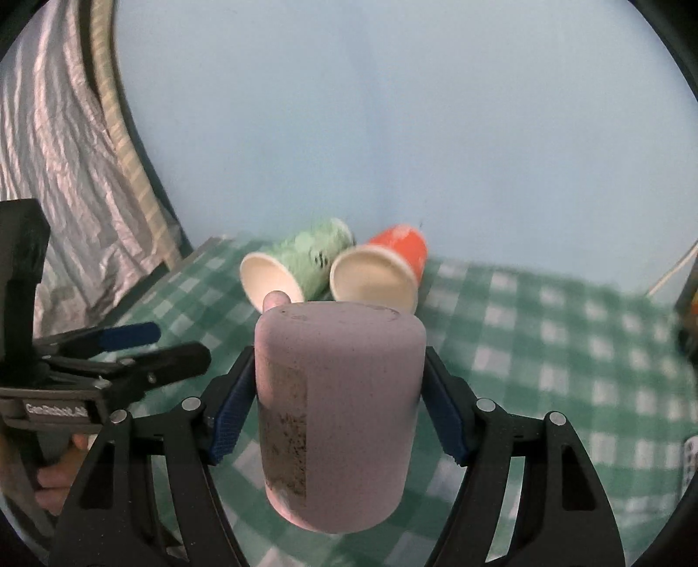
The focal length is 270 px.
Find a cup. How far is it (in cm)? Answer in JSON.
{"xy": [294, 266], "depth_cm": 24.7}
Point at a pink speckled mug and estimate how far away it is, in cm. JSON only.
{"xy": [338, 369], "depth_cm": 7.1}
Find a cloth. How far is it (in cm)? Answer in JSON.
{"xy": [536, 343], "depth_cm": 20.7}
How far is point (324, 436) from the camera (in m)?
0.07
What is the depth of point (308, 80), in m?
0.25
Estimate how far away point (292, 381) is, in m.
0.07
